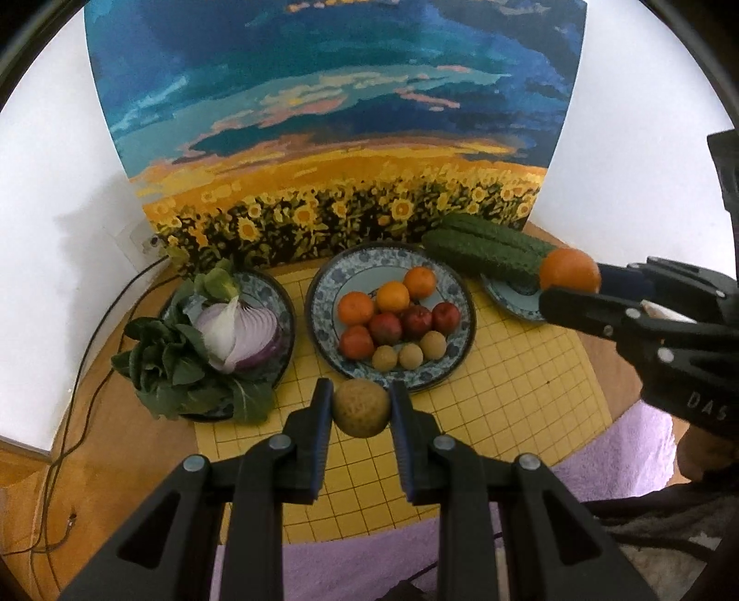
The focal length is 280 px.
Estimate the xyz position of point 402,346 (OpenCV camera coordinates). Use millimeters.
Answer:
(43, 29, 265)

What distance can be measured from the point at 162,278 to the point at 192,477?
0.343 meters

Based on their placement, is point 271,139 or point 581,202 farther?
point 581,202

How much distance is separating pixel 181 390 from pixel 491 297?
33.5 centimetres

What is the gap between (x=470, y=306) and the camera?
0.284 meters

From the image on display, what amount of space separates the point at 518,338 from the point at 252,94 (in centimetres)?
36.0

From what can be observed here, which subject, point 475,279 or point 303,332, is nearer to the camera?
point 303,332

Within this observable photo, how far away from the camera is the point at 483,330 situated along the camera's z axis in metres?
0.292

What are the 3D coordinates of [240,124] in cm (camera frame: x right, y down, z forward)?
(-9.7, -15.9, 18.3)

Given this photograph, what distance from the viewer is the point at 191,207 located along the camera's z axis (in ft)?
0.756

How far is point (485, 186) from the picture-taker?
0.296m

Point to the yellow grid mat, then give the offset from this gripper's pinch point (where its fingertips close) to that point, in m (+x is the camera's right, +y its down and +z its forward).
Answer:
(508, 393), offset (0.159, 0.047, 0.127)

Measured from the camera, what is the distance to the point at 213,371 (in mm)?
219

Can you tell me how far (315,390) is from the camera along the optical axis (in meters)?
0.110

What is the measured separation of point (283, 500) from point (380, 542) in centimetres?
19.1

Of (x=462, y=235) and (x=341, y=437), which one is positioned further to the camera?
(x=462, y=235)

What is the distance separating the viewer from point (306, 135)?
209 mm

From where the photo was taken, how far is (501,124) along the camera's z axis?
225mm
